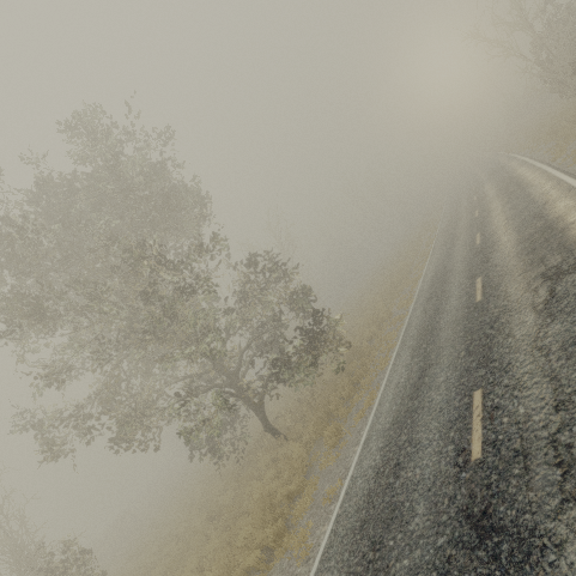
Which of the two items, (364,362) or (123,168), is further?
(364,362)

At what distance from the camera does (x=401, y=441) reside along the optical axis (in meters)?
7.46

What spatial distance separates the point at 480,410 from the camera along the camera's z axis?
6005mm

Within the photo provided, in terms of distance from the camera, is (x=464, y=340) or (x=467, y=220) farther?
(x=467, y=220)

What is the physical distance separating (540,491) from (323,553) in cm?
437

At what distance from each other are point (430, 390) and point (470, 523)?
386 cm

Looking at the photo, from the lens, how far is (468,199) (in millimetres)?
27441

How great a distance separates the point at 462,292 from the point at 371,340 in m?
7.09

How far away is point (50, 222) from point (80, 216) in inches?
36.4

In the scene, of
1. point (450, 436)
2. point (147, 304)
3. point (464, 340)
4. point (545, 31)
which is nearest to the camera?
point (450, 436)

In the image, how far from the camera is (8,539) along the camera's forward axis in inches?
647

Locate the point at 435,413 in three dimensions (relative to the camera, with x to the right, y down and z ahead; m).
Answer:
(2.89, 2.46, 7.16)

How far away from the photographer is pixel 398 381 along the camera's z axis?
10338mm

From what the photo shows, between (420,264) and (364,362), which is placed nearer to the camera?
(364,362)

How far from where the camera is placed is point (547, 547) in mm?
3420

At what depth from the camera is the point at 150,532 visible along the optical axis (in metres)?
25.3

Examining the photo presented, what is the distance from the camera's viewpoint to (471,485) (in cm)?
488

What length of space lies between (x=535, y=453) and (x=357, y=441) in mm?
6017

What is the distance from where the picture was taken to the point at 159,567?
15.3 metres

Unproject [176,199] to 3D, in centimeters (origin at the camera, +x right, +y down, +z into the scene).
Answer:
(-395, -319, 1443)

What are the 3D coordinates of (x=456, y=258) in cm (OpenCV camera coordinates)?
(732, -127, 1590)

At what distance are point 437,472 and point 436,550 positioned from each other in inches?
52.0

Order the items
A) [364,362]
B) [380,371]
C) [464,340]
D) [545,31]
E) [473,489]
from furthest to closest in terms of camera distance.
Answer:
[545,31], [364,362], [380,371], [464,340], [473,489]
